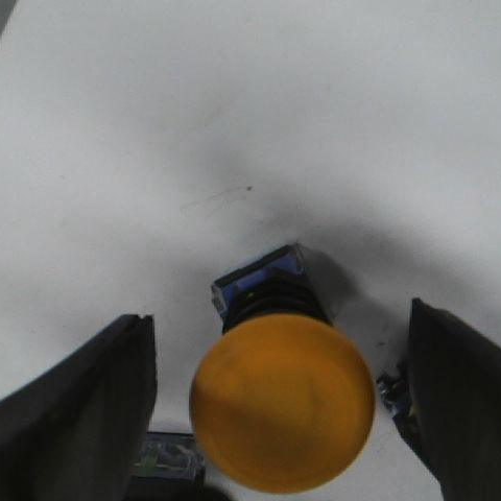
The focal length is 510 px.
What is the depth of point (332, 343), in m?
0.11
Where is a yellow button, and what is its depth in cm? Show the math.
Location: (283, 401)
Edge pixels: (190, 403), (374, 403)
Apparent span = 374 − 190 = 184 px
Actual span ≈ 3.9 cm
Distance from the camera = focal length × actual span ÷ apparent span = 510 × 3.9 ÷ 184 = 10.8 cm
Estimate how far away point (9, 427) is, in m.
0.07
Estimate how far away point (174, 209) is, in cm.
17.1
